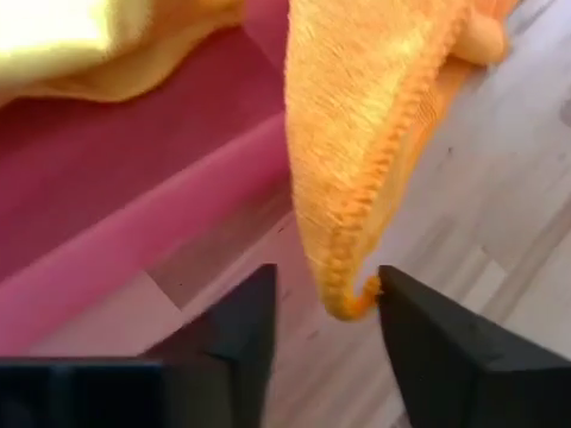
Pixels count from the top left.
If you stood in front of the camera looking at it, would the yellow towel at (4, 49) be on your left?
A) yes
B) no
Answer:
B
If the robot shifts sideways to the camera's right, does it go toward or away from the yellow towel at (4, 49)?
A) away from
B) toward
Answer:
A
